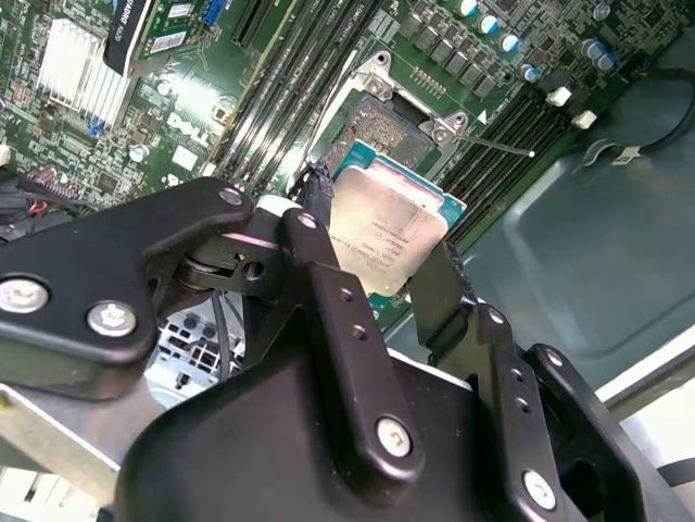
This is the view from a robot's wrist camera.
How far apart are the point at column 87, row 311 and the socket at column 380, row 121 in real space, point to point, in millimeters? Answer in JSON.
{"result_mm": 213}
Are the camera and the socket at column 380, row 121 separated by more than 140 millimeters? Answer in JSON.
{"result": true}
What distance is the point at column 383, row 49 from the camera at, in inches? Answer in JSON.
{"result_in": 9.1}
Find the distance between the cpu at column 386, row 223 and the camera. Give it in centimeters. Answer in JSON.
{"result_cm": 15.2}
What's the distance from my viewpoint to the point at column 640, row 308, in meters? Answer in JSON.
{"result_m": 0.166}
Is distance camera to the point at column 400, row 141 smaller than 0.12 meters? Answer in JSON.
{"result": false}
